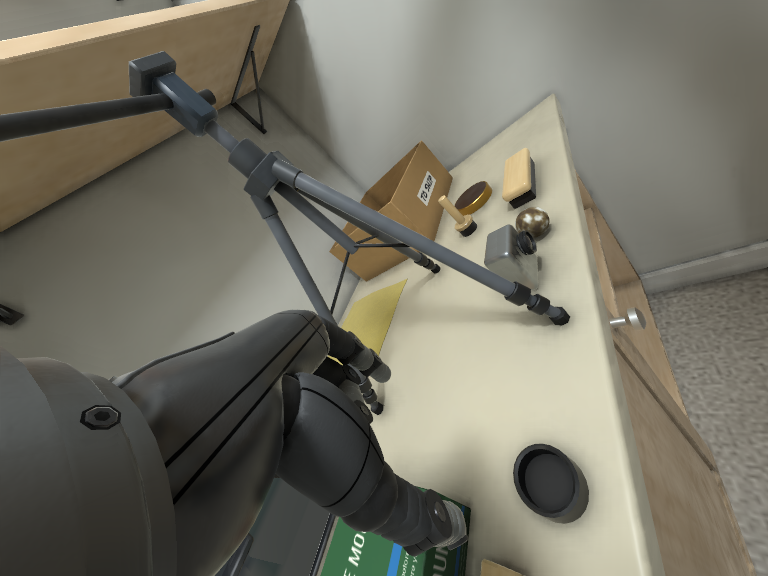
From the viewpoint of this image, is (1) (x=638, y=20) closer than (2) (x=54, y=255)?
No

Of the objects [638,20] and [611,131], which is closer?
[638,20]

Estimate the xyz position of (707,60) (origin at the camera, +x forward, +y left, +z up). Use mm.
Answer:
(560, -651, 458)

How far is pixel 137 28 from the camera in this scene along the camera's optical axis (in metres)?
0.40

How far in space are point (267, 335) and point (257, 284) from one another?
0.65 metres

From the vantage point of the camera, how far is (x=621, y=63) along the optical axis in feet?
1.96

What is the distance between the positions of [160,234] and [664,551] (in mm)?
855

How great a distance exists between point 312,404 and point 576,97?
900 millimetres

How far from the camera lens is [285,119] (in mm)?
895

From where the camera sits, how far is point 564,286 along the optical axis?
316 millimetres

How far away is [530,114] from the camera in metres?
0.68

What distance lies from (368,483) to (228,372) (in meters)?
0.05

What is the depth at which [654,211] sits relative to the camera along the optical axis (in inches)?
31.41

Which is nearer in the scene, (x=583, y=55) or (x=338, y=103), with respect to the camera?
(x=583, y=55)

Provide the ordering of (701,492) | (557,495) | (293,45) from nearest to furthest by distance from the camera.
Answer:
(557,495) → (701,492) → (293,45)

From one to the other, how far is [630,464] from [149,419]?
27.9 cm

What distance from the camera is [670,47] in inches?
22.12

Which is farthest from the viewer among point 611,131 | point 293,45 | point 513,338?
point 293,45

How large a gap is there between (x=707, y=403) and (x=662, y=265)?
0.42 m

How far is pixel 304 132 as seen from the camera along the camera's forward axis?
0.93 meters

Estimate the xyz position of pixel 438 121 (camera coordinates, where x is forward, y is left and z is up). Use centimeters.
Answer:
(79.0, -15.5, 47.3)

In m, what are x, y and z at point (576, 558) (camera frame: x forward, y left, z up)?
(0.184, -0.127, -0.179)

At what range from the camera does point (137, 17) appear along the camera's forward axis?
39.9 centimetres
